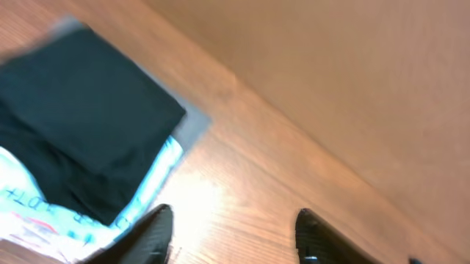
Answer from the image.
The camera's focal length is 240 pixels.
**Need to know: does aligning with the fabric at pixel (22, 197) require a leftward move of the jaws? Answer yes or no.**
yes

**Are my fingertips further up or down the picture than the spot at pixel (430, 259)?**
In the picture, the fingertips appear further up.

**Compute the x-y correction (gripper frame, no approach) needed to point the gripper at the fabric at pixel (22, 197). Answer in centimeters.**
It's 25.0 cm left and 11.8 cm down in the gripper's frame.

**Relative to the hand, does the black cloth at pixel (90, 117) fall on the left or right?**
Left, judging by the image.

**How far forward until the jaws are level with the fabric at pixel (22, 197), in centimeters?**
About 14.4 cm along the axis.

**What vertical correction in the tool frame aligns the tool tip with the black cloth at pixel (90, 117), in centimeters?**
Go 4.2 cm down.

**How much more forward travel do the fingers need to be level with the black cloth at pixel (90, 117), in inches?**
Approx. 8.0 in.

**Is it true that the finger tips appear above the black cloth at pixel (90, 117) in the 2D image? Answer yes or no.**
No.

